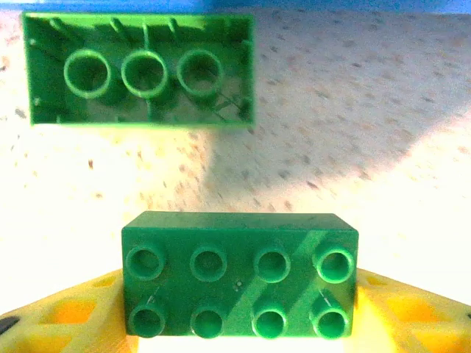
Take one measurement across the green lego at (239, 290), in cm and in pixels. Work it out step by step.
Real size ≈ 3.4 cm
Endpoints: (239, 335), (240, 213)
Size in the image = √((240 − 239)² + (335 − 213)²) = 122 px
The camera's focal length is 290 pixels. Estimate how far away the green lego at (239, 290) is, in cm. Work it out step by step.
Distance from the camera = focal length × real size / size in the image = 290 × 3.4 / 122 = 8.1 cm
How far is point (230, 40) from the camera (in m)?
0.098
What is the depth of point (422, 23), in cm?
10.8
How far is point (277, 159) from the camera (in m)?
0.109
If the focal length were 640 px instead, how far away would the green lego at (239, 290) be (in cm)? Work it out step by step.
Distance from the camera = focal length × real size / size in the image = 640 × 3.4 / 122 = 17.8 cm
